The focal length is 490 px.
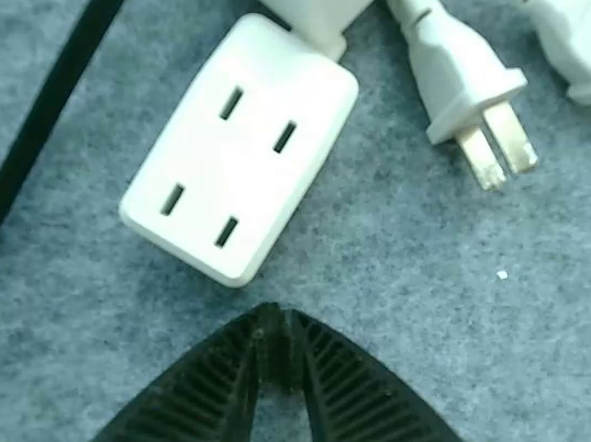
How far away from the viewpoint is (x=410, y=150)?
0.118 m

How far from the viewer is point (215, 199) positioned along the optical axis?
0.099 metres

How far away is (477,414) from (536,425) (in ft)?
0.050

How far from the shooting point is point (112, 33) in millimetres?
117

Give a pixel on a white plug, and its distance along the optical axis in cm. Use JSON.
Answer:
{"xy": [457, 75], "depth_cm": 10.2}

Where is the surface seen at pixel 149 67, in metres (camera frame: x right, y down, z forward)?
(-0.033, -0.035, 0.117)

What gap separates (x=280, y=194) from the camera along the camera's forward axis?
99mm

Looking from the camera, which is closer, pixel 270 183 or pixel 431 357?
pixel 270 183

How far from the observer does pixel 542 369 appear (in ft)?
0.391

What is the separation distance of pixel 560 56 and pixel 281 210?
0.075 metres

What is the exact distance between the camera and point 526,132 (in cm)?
11.7

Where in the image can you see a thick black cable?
(46, 120)

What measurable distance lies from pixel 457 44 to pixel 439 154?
2.6 centimetres

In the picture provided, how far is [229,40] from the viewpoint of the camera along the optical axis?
3.92 inches

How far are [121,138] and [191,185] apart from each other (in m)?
0.030

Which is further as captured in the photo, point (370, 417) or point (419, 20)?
point (419, 20)

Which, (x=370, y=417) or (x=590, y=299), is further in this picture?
(x=590, y=299)

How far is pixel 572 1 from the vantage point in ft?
0.349

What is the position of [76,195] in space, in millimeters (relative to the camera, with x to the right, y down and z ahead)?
(-51, -6, 119)
